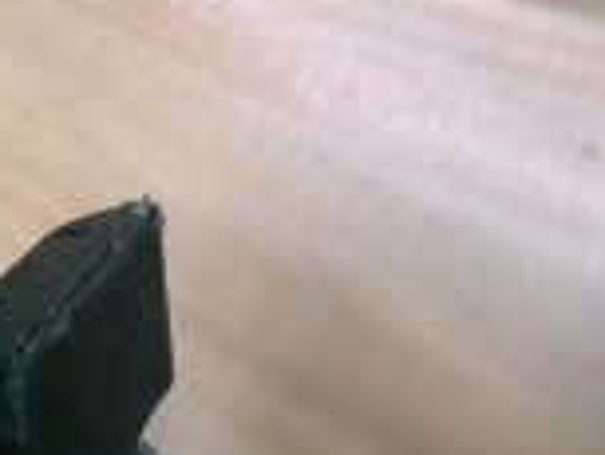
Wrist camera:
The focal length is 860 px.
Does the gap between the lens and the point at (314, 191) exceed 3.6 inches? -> yes
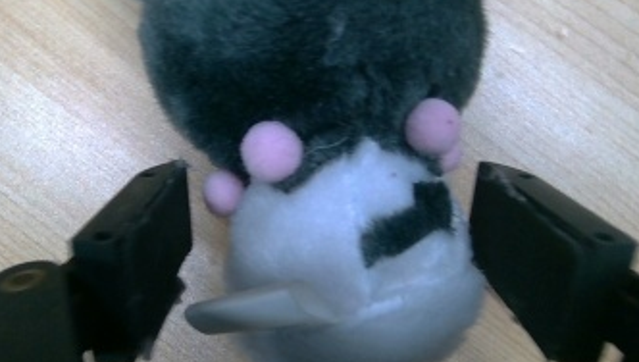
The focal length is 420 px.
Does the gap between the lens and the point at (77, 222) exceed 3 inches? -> yes
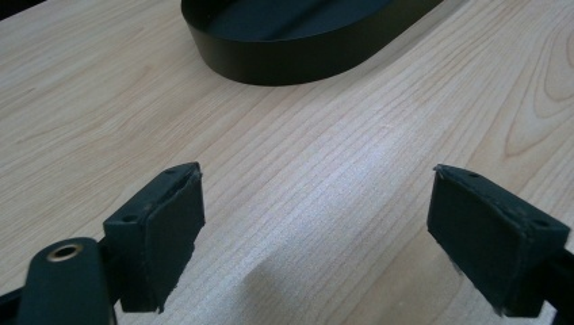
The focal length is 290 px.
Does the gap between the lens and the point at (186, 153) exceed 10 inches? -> no
